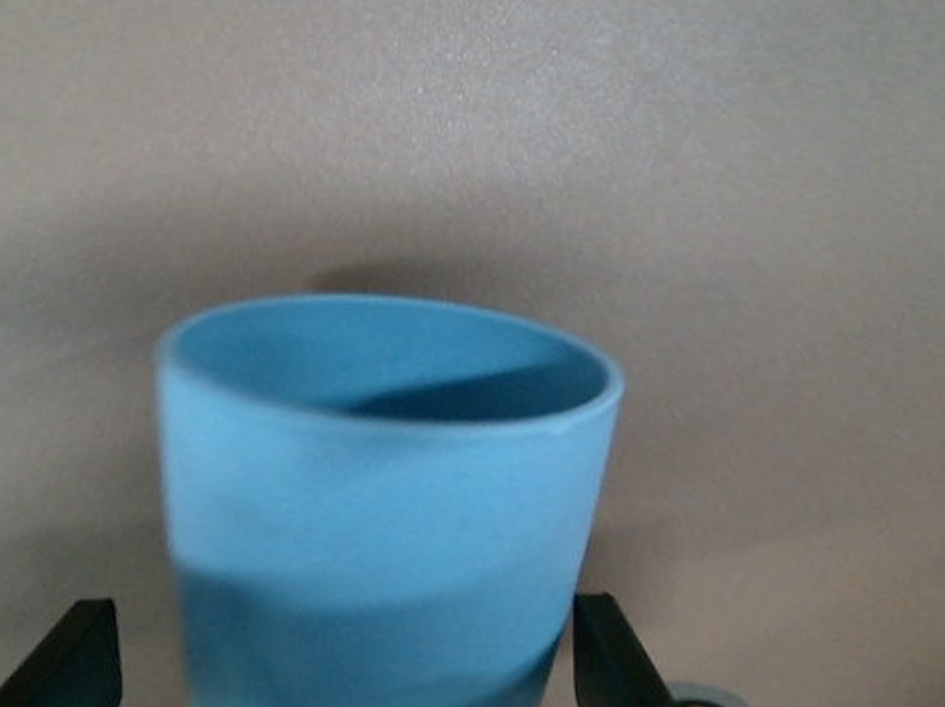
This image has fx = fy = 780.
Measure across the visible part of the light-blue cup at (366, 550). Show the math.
Actual size: about 6.9 cm
Edge pixels: (170, 550), (584, 550)
Size in pixels = 584 - 170 = 414 px
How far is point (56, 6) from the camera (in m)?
0.15
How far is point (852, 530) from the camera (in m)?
0.18
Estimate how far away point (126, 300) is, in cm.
16.4
